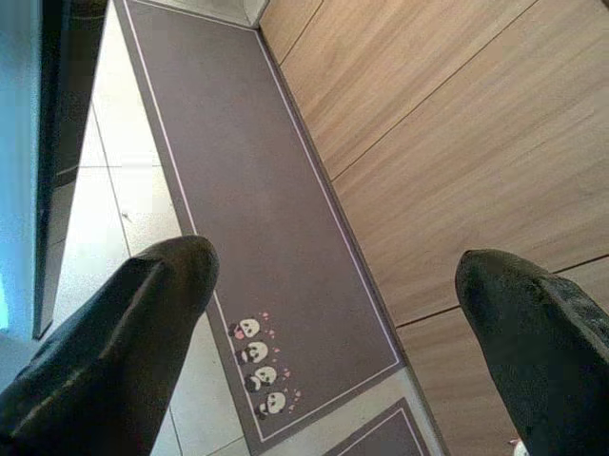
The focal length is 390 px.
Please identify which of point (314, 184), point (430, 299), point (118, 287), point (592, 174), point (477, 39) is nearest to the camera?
point (118, 287)

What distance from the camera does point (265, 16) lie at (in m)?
1.160

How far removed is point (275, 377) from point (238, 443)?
0.137 metres

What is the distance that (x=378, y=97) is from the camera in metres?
0.891

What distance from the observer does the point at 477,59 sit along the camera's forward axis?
0.697 m

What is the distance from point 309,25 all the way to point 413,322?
2.670ft

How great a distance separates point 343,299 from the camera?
3.102 ft

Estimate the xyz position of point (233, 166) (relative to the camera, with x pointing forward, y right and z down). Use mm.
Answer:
(930, -171, -137)

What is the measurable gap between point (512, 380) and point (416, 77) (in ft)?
2.701

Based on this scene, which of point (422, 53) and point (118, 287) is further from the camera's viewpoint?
point (422, 53)

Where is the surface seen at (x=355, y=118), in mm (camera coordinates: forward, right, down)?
(958, 126, -262)

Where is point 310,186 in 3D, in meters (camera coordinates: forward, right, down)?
(1.034, 0.016, -0.099)

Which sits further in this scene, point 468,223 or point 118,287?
point 468,223

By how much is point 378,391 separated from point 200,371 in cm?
43.0

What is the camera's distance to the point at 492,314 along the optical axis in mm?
84

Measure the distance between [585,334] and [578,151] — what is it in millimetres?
670

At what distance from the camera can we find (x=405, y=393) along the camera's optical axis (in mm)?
937

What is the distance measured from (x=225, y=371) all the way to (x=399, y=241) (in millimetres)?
482

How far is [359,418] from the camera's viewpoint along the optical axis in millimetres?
846

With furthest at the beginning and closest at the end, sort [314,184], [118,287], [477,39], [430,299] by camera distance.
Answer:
[314,184]
[430,299]
[477,39]
[118,287]

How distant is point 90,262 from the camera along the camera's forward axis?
2.241 ft

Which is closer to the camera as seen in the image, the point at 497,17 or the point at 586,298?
the point at 586,298

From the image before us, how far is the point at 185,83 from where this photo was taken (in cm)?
94.8
